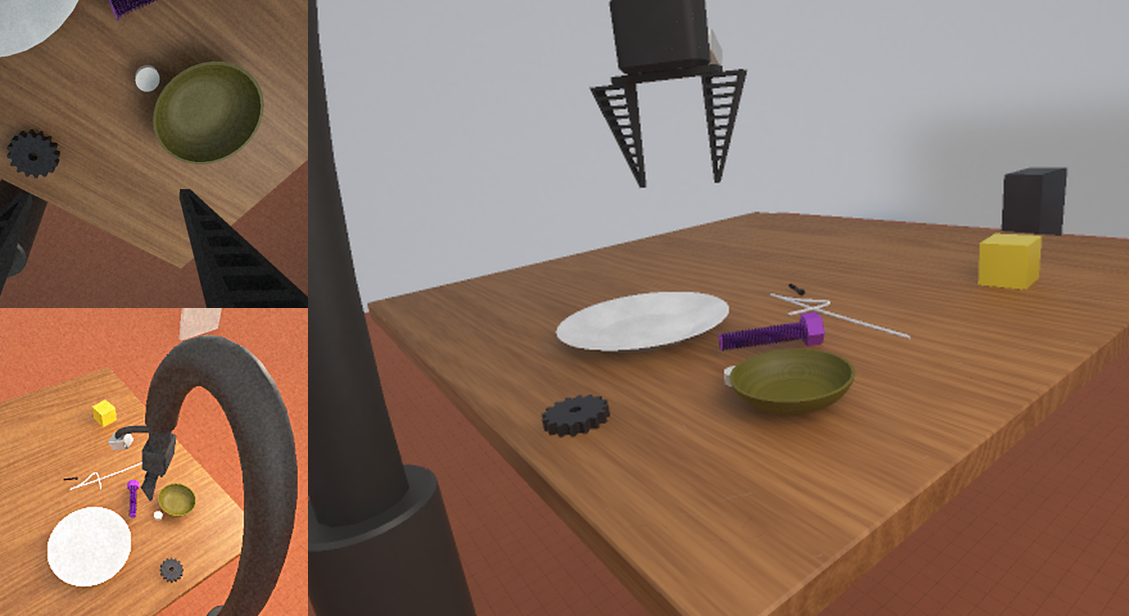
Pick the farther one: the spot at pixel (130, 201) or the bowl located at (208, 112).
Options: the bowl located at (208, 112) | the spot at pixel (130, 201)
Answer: the spot at pixel (130, 201)
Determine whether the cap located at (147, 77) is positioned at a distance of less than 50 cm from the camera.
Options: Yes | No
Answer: Yes
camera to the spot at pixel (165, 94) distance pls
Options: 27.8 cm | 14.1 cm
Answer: 27.8 cm
